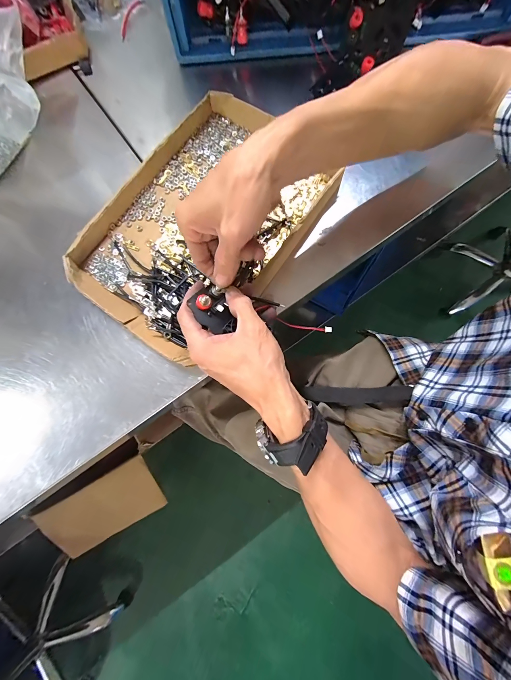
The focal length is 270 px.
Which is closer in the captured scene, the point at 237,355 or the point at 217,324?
the point at 237,355

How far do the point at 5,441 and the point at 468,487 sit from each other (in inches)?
30.36

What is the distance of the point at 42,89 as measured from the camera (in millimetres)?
422

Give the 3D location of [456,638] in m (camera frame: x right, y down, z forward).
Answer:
(0.156, 0.230, 0.214)

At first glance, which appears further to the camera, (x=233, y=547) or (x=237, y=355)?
(x=233, y=547)

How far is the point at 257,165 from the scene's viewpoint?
0.209 m

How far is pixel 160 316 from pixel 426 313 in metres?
1.164

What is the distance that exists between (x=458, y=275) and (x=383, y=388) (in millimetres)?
986

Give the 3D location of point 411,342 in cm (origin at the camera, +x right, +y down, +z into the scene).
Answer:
(26.2, 0.2, 45.0)

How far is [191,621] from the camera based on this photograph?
3.064 ft

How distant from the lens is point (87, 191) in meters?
0.453

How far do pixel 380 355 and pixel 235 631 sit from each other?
1168 millimetres

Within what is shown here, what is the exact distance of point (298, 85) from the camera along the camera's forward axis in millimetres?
454

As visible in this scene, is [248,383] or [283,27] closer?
[248,383]

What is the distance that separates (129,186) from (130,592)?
49.67 inches

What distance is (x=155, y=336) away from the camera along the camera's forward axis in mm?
324

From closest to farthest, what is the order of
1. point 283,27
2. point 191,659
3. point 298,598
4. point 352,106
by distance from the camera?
point 352,106 < point 283,27 < point 191,659 < point 298,598

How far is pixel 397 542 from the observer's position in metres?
0.286

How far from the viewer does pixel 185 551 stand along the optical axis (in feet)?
3.448

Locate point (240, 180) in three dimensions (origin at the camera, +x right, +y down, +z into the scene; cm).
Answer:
(-1.1, -12.5, 20.9)

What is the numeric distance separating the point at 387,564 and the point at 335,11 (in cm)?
70.5

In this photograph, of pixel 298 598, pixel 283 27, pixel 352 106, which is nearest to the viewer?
pixel 352 106

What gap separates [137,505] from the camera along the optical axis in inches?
28.48
